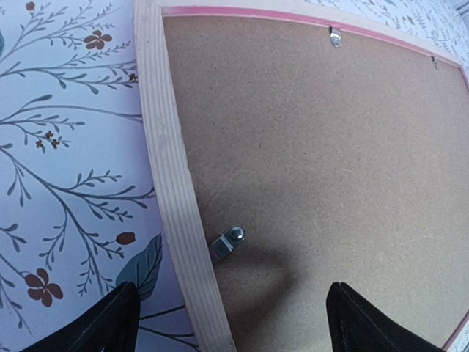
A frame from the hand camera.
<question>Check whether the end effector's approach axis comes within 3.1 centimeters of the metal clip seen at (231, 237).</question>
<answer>Yes.</answer>
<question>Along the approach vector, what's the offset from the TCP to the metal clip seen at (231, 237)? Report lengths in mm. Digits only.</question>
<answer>24</answer>
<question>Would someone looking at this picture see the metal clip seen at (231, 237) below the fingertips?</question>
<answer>No.</answer>
